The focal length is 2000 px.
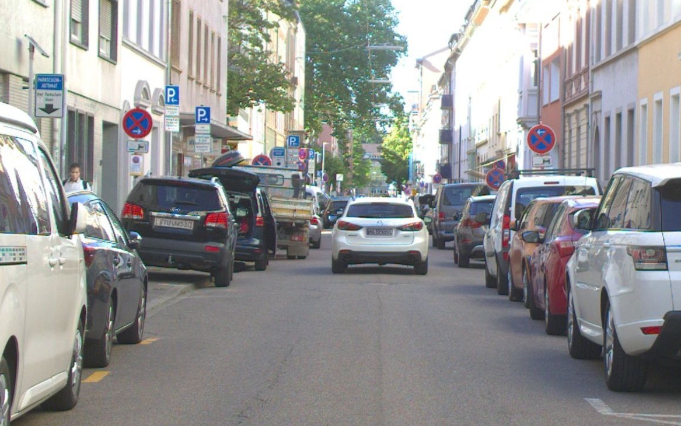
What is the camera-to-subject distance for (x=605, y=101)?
5506 cm

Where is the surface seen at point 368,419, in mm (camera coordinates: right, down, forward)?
(178, 1317, 12847)

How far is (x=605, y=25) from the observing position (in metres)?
56.1

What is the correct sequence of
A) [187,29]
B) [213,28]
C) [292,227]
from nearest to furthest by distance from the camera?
[292,227] < [187,29] < [213,28]

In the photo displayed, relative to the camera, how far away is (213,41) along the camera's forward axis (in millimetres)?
65458

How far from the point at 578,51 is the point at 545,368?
49131 mm

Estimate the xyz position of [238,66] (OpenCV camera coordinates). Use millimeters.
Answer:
(-3811, -5441, 75156)

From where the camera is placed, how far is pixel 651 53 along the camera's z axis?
45.8 m

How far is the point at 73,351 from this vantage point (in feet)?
39.6

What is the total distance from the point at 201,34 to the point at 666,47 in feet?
70.2

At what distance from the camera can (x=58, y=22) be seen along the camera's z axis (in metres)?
36.3

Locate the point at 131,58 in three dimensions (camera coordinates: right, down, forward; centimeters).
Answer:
(-480, -353, 4604)

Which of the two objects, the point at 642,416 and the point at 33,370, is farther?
the point at 642,416

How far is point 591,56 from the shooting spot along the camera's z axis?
5989 cm

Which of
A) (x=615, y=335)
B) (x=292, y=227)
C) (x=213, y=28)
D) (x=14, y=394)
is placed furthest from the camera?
(x=213, y=28)

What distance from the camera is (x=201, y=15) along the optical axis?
61657mm

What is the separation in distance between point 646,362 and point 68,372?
16.1ft

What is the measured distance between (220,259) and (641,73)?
757 inches

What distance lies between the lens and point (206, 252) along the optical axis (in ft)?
103

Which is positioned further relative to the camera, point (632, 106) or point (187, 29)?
point (187, 29)

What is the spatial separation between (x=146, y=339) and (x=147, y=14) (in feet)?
101

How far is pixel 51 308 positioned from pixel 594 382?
5.96m

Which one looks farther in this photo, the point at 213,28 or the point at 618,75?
the point at 213,28
